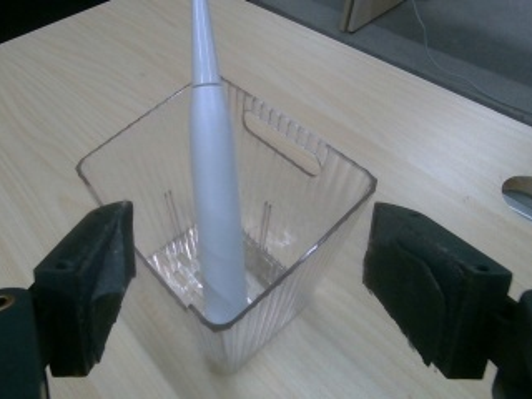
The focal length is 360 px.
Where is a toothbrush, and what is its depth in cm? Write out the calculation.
Location: (213, 206)
Opposite edges: (192, 163), (235, 159)
Span in pixels = √((235 − 192)² + (163 − 159)²) = 43 px
True span ≈ 2.2 cm
Distance from the camera = focal length × true span / span in pixels = 360 × 2.2 / 43 = 18.4 cm
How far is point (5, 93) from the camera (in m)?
0.374
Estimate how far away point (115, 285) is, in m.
0.084
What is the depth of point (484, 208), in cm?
27.1
